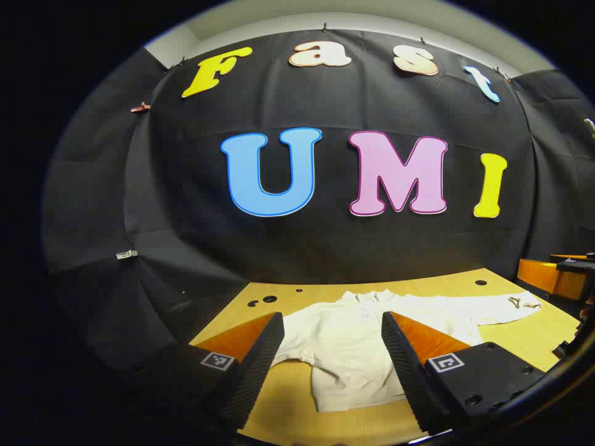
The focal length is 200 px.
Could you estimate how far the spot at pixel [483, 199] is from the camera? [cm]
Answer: The camera is 50.1 cm from the spot at pixel [483, 199].
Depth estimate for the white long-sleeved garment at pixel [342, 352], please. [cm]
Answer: 35.4 cm, roughly.
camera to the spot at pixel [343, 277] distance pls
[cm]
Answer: 72.0 cm, roughly.
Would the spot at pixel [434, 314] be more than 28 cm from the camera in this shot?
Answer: yes
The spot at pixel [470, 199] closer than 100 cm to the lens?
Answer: yes
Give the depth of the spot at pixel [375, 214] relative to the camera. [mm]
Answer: Depth: 609 mm.
